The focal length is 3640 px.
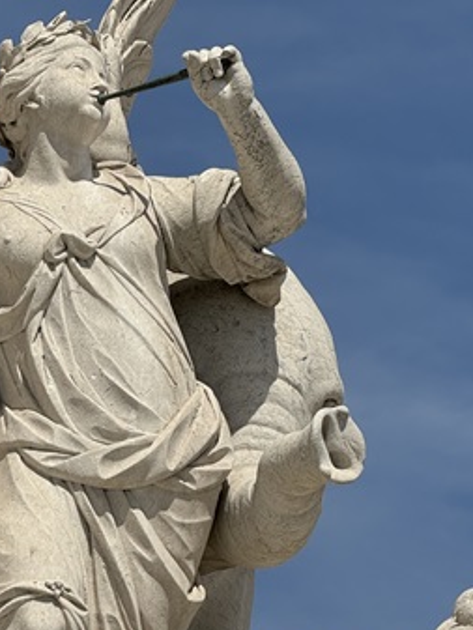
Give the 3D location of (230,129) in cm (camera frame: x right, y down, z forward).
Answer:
(-2, -64, 1253)

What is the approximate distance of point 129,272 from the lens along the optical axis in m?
12.5

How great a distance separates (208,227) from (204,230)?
0.02m

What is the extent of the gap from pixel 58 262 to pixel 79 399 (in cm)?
50

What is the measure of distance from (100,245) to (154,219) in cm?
34

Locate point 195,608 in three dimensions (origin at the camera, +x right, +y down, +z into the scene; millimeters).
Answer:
(-138, 988, 12217)

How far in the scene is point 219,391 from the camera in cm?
1289

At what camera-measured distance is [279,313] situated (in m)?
13.1

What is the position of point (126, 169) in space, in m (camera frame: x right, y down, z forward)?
(-0.39, -0.52, 12.95)

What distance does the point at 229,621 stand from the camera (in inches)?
506

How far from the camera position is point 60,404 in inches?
479

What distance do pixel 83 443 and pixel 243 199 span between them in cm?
122

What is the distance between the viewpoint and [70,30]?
42.4 ft

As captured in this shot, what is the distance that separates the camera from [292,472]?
39.2 ft

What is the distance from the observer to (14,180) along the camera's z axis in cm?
1277

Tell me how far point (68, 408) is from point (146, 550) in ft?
1.79

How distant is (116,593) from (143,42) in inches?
90.7

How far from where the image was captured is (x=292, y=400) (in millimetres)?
12890
